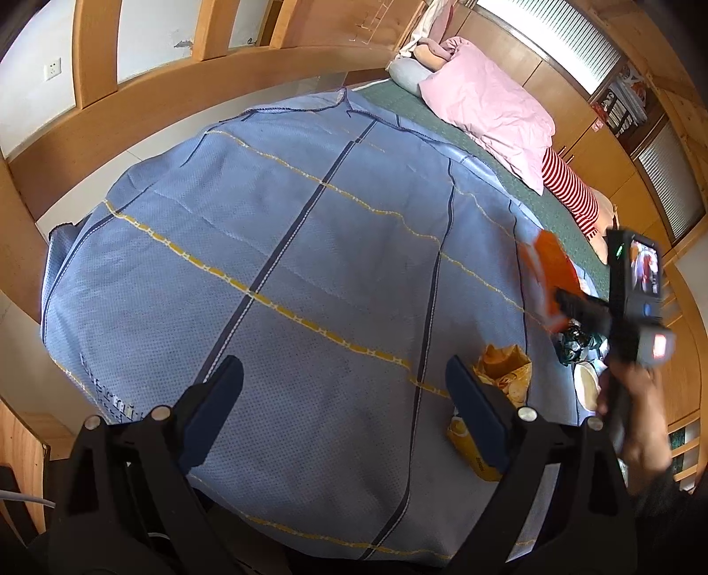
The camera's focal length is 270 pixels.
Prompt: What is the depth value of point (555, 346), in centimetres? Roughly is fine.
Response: 31 cm.

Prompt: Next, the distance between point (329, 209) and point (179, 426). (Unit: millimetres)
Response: 240 mm.

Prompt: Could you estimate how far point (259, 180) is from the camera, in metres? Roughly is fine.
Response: 0.26 m.

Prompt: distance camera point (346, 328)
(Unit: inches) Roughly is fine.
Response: 8 in.

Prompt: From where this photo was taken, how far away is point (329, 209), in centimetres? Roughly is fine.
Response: 27 cm.

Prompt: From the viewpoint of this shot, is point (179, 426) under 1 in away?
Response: No.

